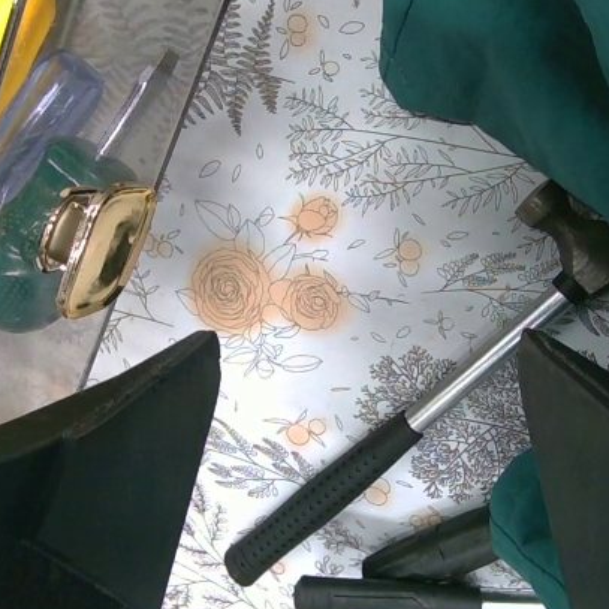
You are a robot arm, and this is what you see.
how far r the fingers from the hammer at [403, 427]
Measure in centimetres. Around 12.1 centimeters
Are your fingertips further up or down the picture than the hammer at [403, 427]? Up
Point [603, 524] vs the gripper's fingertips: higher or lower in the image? Lower
